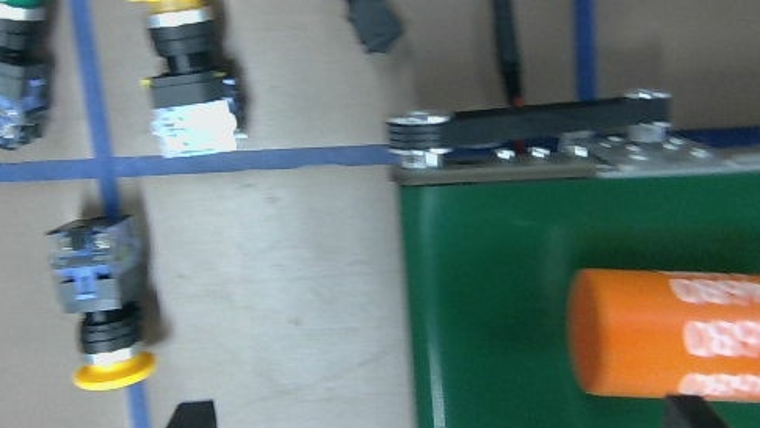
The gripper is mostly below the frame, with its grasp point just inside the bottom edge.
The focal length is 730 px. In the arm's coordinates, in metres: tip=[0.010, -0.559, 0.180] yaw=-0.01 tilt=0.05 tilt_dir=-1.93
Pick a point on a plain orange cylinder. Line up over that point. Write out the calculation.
Plain orange cylinder: pixel (726, 337)
Spot straight below the gripper: (417, 255)
Gap right in the image ≈ 0.103 m
Gap up in the image ≈ -0.020 m
Image right, in the arm's axes = (cos(yaw), sin(yaw)) = (cos(-0.01), sin(-0.01)) = (1.000, -0.010)
Image up, in the arm's axes = (-sin(yaw), cos(yaw)) = (0.010, 1.000)
Move = gap right · image right + gap up · image up = 0.103 · (1.000, -0.010) + (-0.020) · (0.010, 1.000) = (0.103, -0.021) m
New position = tip + move = (0.010, -0.559) + (0.103, -0.021) = (0.113, -0.580) m
Length of the move = √(0.103² + (-0.021)²) = 0.105 m
Already lined up (within 0.02 m)? 0.105 ≥ 0.02, so no
